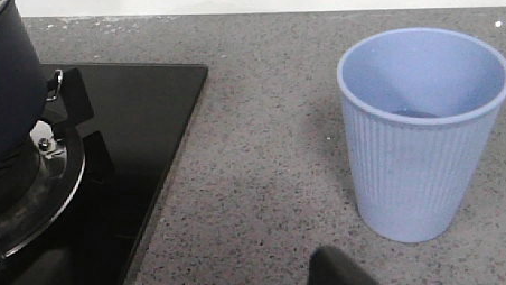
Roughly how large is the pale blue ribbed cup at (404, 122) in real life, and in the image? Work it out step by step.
Actual span ~ 11.9 cm
Edge pixels: (362, 218), (445, 30)
Span in the image = sqrt((445 - 362)**2 + (218 - 30)**2) = 206 px
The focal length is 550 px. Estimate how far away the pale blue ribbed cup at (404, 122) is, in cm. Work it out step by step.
Depth = focal length * actual span / span in the image = 550 * 11.9 / 206 = 31.8 cm
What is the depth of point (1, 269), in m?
0.36
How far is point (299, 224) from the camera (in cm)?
35.7
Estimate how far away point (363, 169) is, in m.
0.31
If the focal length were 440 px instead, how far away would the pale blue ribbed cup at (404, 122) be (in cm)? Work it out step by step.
Depth = focal length * actual span / span in the image = 440 * 11.9 / 206 = 25.4 cm
